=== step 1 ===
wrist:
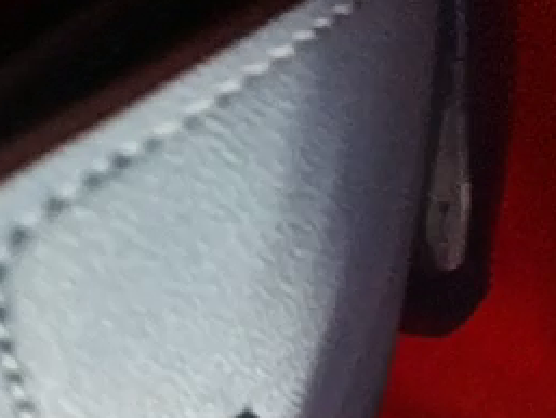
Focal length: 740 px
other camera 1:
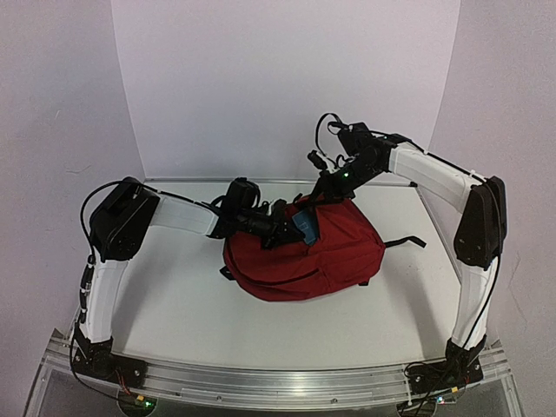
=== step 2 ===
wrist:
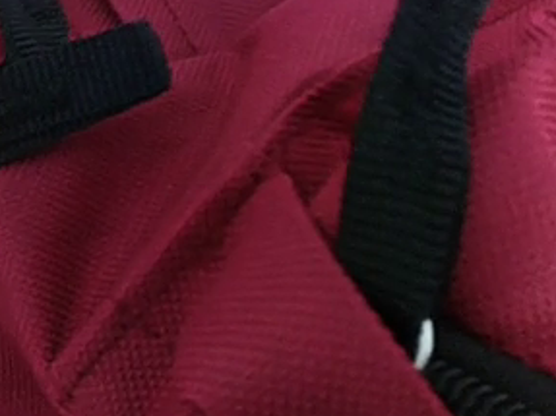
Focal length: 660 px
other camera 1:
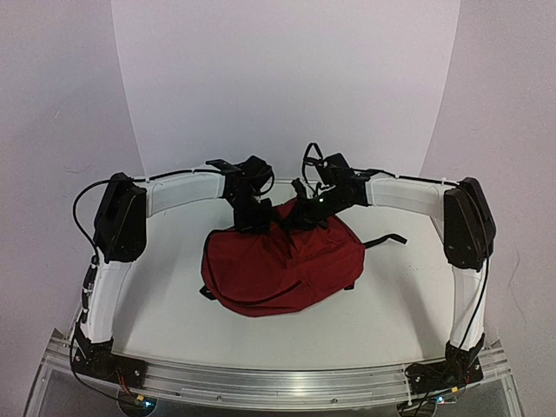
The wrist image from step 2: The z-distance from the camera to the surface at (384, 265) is 3 inches.
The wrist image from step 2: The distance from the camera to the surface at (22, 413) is 4 inches.
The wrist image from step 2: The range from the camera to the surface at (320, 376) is 3 inches.
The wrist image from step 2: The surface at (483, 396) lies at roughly 3 inches from the camera.
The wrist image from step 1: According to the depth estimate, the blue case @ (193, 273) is 3 inches from the camera.
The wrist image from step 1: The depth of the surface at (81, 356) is 2 inches.
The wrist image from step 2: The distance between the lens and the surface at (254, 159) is 4 inches.
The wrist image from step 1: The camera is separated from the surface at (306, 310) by 3 inches.
